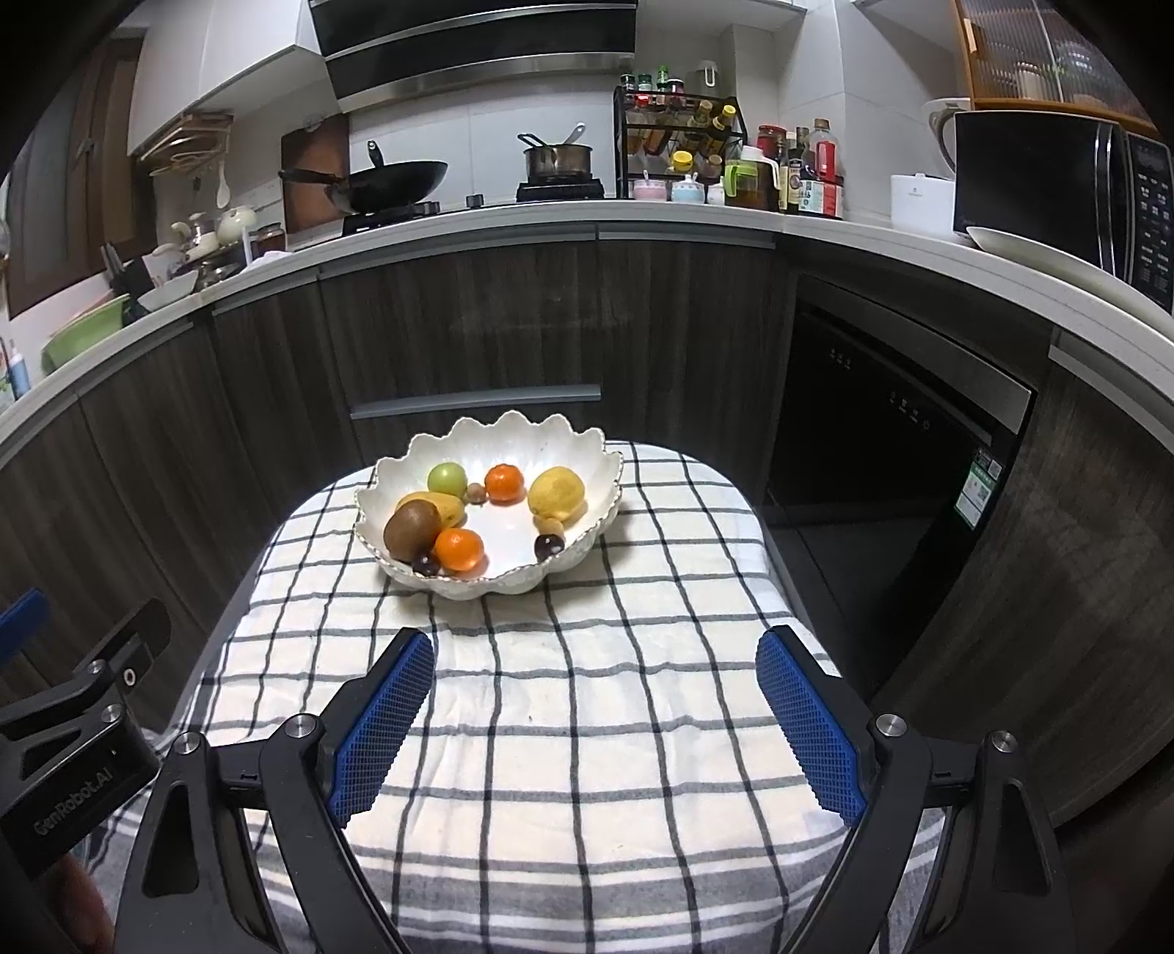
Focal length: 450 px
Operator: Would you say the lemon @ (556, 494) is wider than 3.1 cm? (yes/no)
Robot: yes
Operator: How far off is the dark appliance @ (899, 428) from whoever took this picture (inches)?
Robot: roughly 20.5 in
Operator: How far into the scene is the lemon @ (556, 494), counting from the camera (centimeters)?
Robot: roughly 45.4 cm
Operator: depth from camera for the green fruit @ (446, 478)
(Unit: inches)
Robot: roughly 19.5 in
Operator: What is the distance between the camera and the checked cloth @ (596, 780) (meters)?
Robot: roughly 0.268 m
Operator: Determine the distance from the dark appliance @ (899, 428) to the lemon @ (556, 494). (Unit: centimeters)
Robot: roughly 47.5 cm
